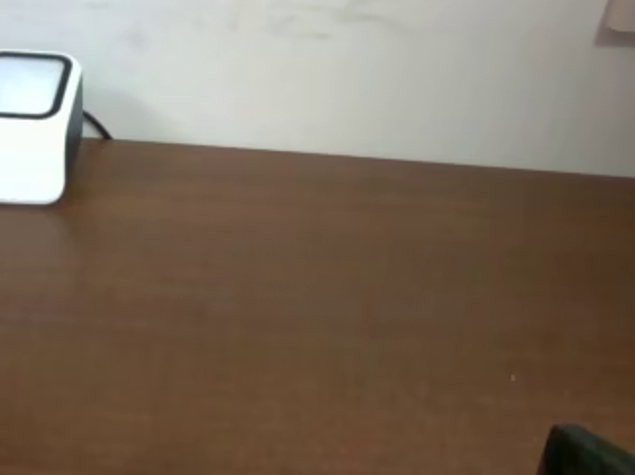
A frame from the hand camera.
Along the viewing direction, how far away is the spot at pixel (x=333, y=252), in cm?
47.8 centimetres
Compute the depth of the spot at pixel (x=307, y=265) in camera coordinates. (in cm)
45.6 centimetres
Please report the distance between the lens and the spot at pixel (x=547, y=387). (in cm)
38.4 centimetres
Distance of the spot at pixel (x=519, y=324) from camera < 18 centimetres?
nope
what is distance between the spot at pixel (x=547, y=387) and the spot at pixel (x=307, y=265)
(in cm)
16.8 centimetres
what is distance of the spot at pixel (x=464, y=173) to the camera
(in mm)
644 millimetres
